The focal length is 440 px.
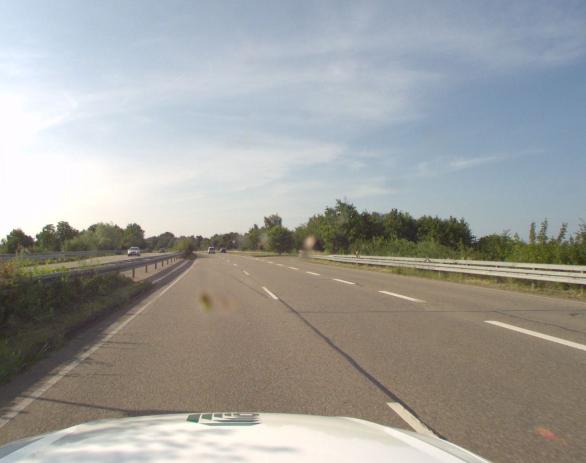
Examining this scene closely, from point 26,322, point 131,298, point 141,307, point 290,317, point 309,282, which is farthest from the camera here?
point 309,282

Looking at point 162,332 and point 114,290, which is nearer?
point 162,332

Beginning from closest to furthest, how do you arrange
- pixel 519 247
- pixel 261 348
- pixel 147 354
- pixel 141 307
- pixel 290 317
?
pixel 147 354 < pixel 261 348 < pixel 290 317 < pixel 141 307 < pixel 519 247

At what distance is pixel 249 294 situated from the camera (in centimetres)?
1426

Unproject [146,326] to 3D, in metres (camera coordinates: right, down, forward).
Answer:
(-2.92, 1.83, 8.29)

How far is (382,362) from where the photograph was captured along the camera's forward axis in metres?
5.98

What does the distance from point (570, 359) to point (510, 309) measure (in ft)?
16.1

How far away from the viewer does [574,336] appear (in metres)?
8.11

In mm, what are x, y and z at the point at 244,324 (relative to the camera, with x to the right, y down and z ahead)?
(-1010, 1791, 8558)

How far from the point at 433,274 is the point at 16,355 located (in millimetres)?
19648

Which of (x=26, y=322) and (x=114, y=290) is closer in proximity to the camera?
(x=26, y=322)

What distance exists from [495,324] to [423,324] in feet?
4.29

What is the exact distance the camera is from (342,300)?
1236 cm

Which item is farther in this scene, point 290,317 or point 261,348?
point 290,317

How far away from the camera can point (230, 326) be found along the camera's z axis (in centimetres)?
842

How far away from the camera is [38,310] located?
25.3 ft

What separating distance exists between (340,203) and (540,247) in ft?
150

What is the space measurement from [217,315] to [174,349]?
3405 mm

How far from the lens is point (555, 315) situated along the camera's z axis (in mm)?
10511

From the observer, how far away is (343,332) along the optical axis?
7976 mm

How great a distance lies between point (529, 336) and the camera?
26.3ft

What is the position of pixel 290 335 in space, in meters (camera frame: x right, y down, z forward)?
(-0.12, 1.77, 7.71)

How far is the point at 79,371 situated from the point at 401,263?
74.1 ft
